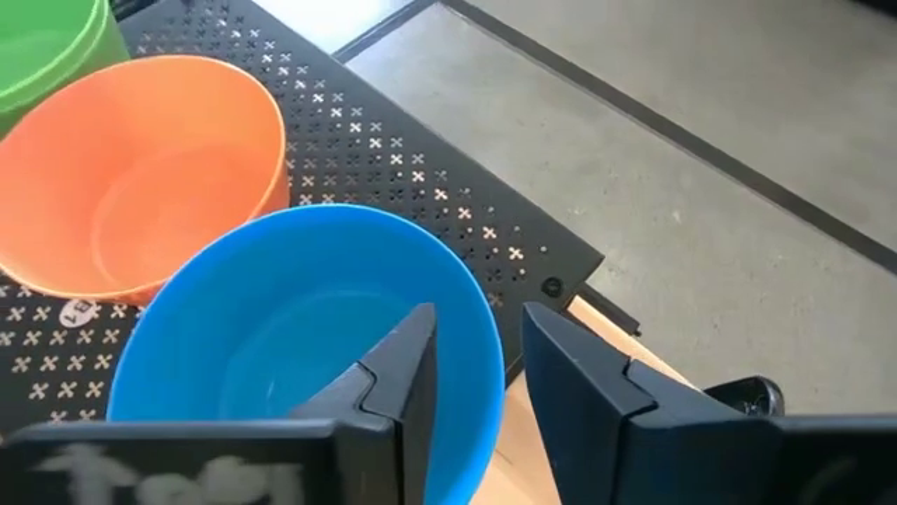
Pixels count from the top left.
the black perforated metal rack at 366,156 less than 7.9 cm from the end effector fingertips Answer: no
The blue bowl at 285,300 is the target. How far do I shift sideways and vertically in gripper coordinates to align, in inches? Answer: 2.9 in to the left, 1.0 in down
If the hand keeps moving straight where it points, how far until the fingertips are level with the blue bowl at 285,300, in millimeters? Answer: 67 mm
